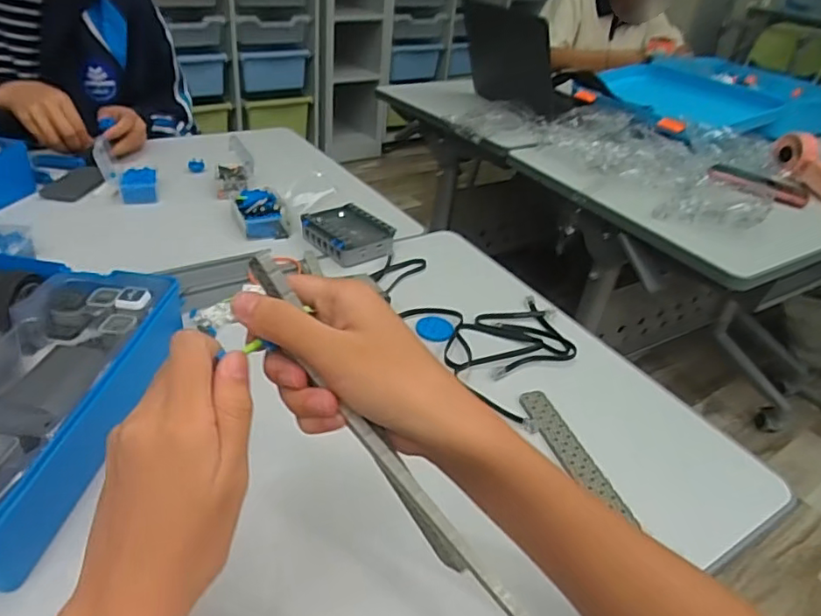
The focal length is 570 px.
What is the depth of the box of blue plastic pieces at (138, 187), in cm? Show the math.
Opposite edges: (119, 185), (157, 185)
True span ~ 5.3 cm
Span in the image = 157 - 119 = 38 px
Depth = focal length * true span / span in the image = 570 * 5.3 / 38 = 79.5 cm
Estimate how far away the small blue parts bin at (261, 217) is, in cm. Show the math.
Opposite edges: (234, 213), (286, 213)
True span ~ 6.9 cm
Span in the image = 286 - 234 = 52 px
Depth = focal length * true span / span in the image = 570 * 6.9 / 52 = 75.6 cm
